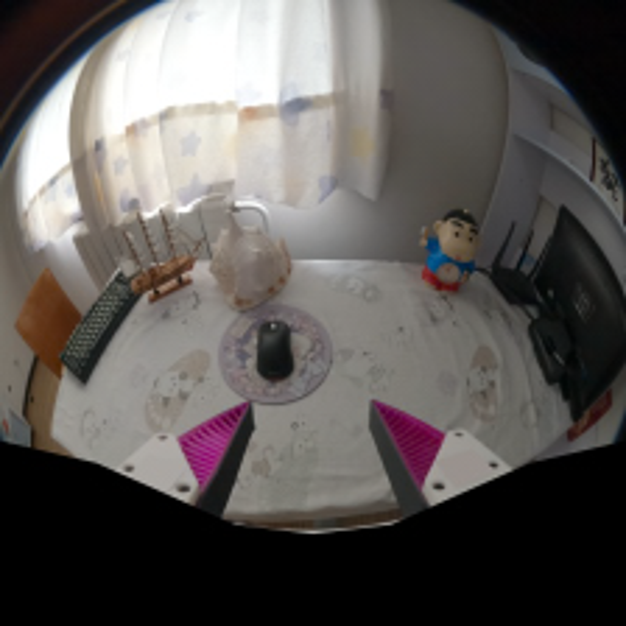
Given point <398, 389> and point <157, 319>, return the one farther from the camera.
point <157, 319>

Q: distance between point <398, 389> and point <448, 275>?
~0.334 m

quick check: point <146, 286> or point <250, 392> closer to cam?
point <250, 392>

Along the camera's optical axis, how much farther is point <448, 275> than point <378, 350>?
~0.079 m

the depth at point <448, 479>?
~0.063 m

What's the straight distance from point <157, 319> over to point <146, 286>?
~0.088 m

